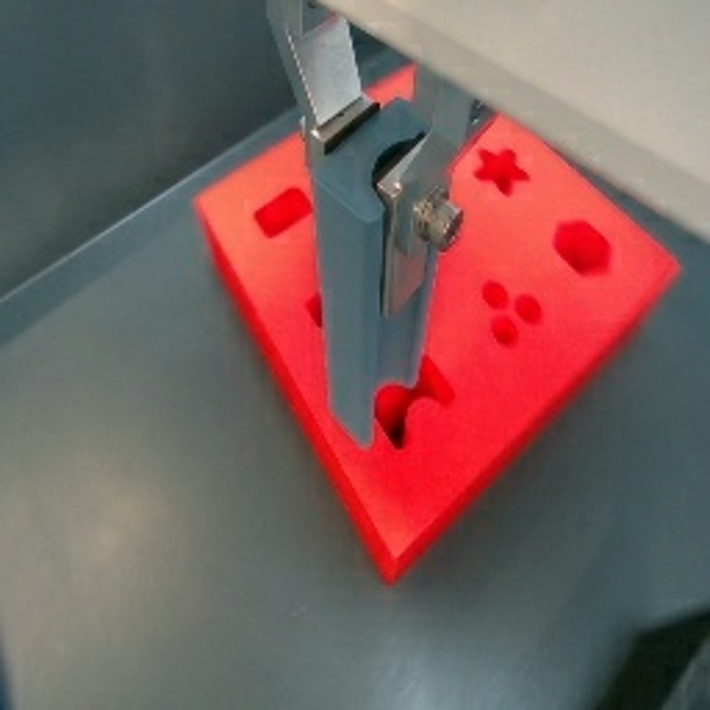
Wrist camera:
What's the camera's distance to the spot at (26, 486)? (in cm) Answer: 27.1 centimetres
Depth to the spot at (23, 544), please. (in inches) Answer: 10.1 inches
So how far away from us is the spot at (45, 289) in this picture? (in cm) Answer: 33.8 centimetres
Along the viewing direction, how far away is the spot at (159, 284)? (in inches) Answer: 13.3 inches
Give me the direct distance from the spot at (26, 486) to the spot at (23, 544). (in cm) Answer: 2.9 centimetres
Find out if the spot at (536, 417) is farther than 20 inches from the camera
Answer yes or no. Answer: No
